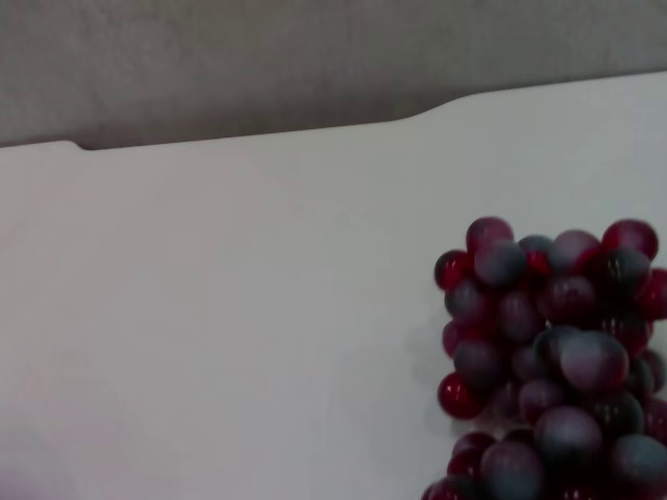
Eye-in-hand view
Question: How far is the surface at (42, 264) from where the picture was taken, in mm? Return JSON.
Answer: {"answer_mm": 464}

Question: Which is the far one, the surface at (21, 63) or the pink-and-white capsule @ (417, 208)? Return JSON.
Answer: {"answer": null}

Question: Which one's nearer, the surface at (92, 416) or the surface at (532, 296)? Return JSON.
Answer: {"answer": "surface at (532, 296)"}

